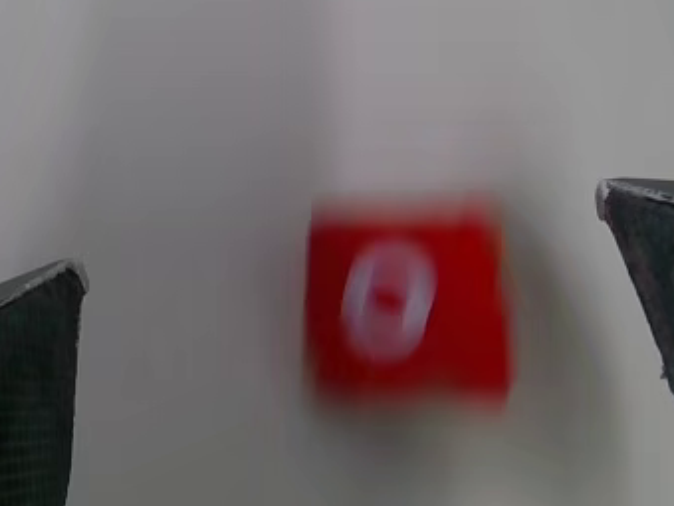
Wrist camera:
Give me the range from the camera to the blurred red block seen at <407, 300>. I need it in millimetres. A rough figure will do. 114 millimeters
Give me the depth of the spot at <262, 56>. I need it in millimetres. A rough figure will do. 144 millimeters
